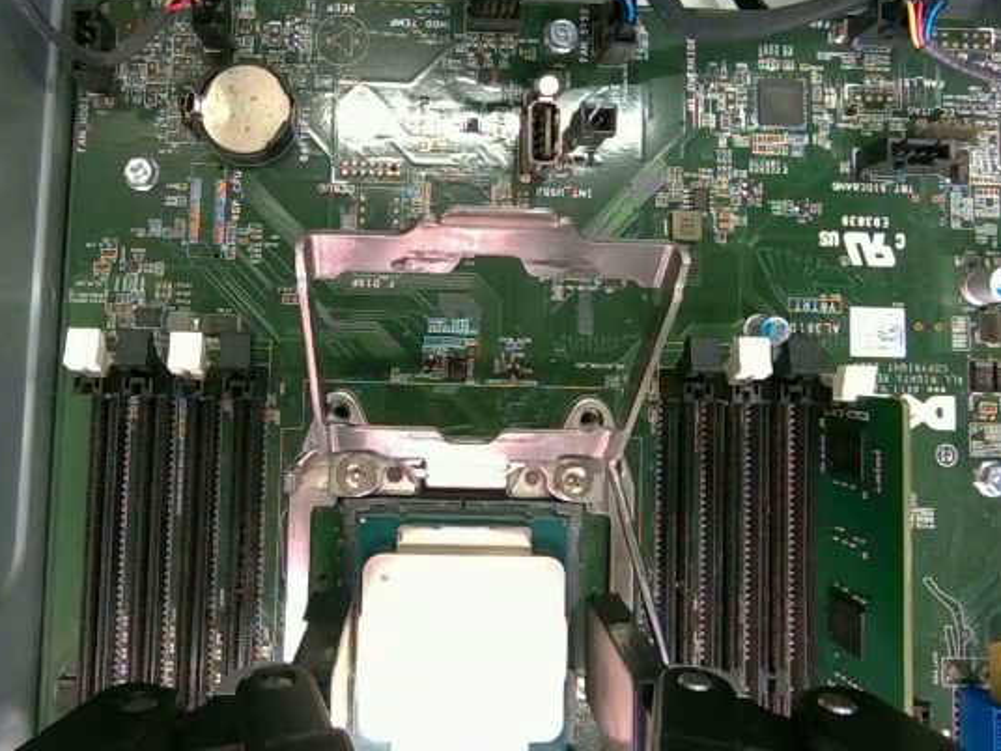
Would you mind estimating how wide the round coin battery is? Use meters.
0.022 meters
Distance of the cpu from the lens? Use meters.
0.149 meters
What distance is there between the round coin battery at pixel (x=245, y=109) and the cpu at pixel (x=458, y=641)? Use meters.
0.121 meters
